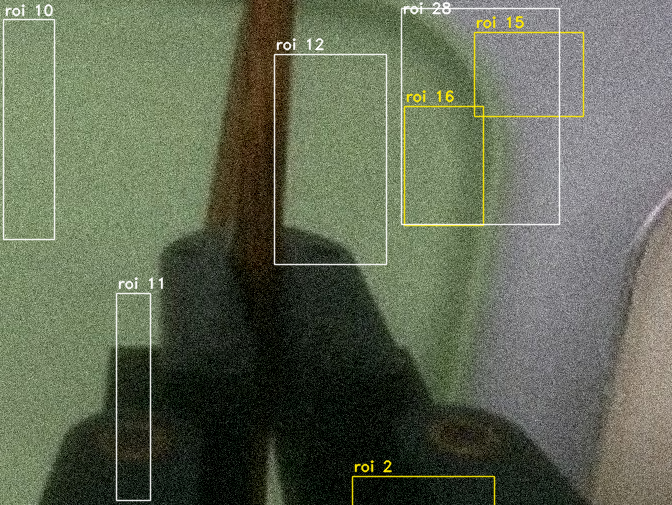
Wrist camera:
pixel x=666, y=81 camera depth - 18.4 cm.
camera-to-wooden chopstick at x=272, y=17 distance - 9.0 cm.
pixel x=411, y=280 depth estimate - 18.4 cm.
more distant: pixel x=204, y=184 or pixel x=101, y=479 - Pixel x=204, y=184.
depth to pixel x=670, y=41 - 18.3 cm.
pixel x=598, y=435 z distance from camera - 17.7 cm.
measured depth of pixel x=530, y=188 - 18.5 cm.
